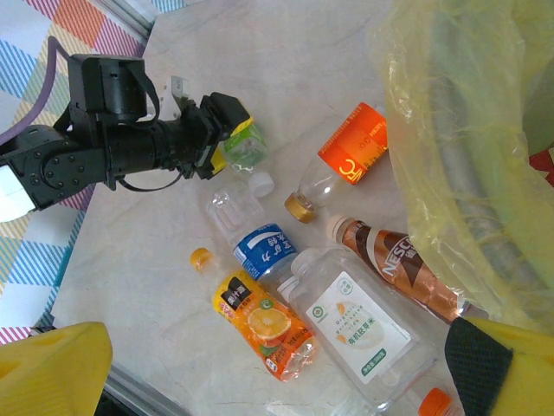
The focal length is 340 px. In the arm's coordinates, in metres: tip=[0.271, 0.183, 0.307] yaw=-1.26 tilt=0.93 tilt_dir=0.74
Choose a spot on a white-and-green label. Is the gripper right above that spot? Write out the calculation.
White-and-green label: pixel (364, 335)
Going straight down, the gripper lands at: (417, 335)
Offset right in the image ≈ -0.045 m
Offset up in the image ≈ 0.001 m
Image right, in the arm's axes = (cos(yaw), sin(yaw)) = (cos(-1.26), sin(-1.26)) = (0.306, -0.952)
Image up, in the arm's axes = (-sin(yaw), cos(yaw)) = (0.952, 0.306)
Move = offset right × image right + offset up × image up = -0.045 × (0.306, -0.952) + 0.001 × (0.952, 0.306) = (-0.013, 0.043) m
Target = tip + move = (0.271, 0.183) + (-0.013, 0.043) = (0.258, 0.226) m
Distance to move = √((-0.013)² + 0.043²) = 0.045 m
Lined up (within 0.02 m)? 0.045 ≥ 0.02, so no
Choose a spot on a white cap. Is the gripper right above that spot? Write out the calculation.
White cap: pixel (260, 182)
Going straight down, the gripper lands at: (417, 335)
Offset right in the image ≈ -0.175 m
Offset up in the image ≈ 0.197 m
Image right, in the arm's axes = (cos(yaw), sin(yaw)) = (cos(-1.26), sin(-1.26)) = (0.306, -0.952)
Image up, in the arm's axes = (-sin(yaw), cos(yaw)) = (0.952, 0.306)
Move = offset right × image right + offset up × image up = -0.175 × (0.306, -0.952) + 0.197 × (0.952, 0.306) = (0.134, 0.227) m
Target = tip + move = (0.271, 0.183) + (0.134, 0.227) = (0.405, 0.410) m
Distance to move = √(0.134² + 0.227²) = 0.264 m
Lined up (within 0.02 m)? 0.264 ≥ 0.02, so no
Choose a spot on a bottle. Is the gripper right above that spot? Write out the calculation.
Bottle: pixel (357, 145)
Going straight down, the gripper lands at: (417, 335)
Offset right in the image ≈ -0.031 m
Offset up in the image ≈ 0.193 m
Image right, in the arm's axes = (cos(yaw), sin(yaw)) = (cos(-1.26), sin(-1.26)) = (0.306, -0.952)
Image up, in the arm's axes = (-sin(yaw), cos(yaw)) = (0.952, 0.306)
Move = offset right × image right + offset up × image up = -0.031 × (0.306, -0.952) + 0.193 × (0.952, 0.306) = (0.174, 0.089) m
Target = tip + move = (0.271, 0.183) + (0.174, 0.089) = (0.445, 0.272) m
Distance to move = √(0.174² + 0.089²) = 0.195 m
Lined up (within 0.02 m)? 0.195 ≥ 0.02, so no
